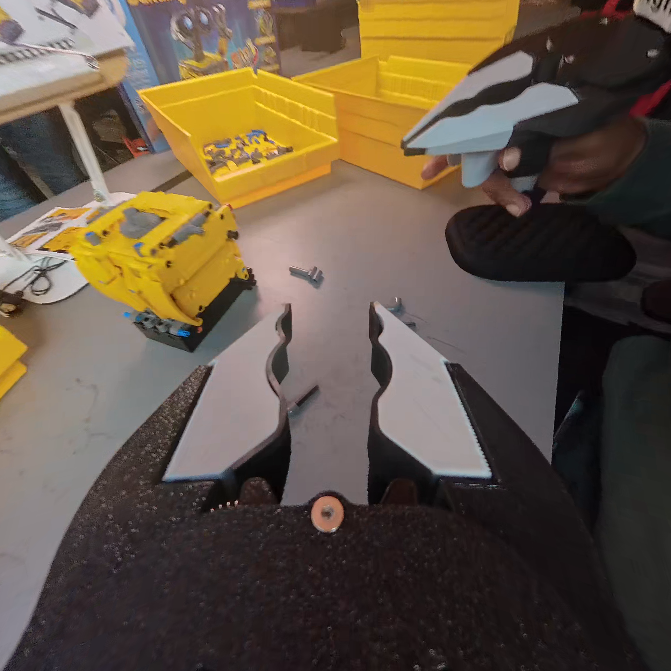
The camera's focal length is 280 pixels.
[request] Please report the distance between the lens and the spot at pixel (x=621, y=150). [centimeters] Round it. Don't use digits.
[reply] twenty-one centimetres
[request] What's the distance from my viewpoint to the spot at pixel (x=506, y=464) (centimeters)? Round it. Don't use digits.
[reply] six centimetres
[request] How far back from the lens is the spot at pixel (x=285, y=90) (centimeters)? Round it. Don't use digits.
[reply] forty-eight centimetres
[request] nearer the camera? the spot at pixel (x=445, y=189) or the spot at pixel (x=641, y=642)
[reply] the spot at pixel (x=641, y=642)
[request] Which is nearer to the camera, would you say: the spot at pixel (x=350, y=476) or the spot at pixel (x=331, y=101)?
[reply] the spot at pixel (x=350, y=476)
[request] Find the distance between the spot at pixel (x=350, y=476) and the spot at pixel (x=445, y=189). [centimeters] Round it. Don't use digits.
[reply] forty-two centimetres
